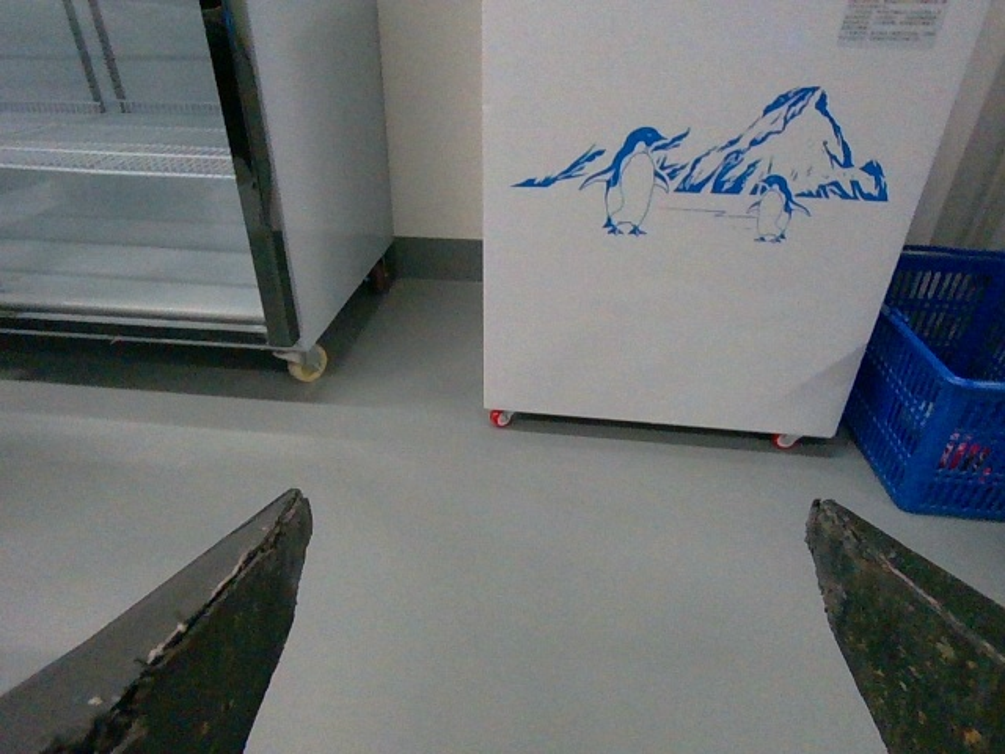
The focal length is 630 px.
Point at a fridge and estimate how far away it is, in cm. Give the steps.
Pixel: (707, 168)
Edges: (484, 222), (909, 222)
Size in pixels = 909 − 484 = 425 px
Physical size ≈ 49.3 cm
Distance = focal length × physical size / size in pixels = 630 × 49.3 / 425 = 73.1 cm
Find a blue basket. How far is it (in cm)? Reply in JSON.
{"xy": [927, 404], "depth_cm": 77.4}
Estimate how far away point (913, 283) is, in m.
0.98
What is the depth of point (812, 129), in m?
0.67
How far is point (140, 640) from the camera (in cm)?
6.6
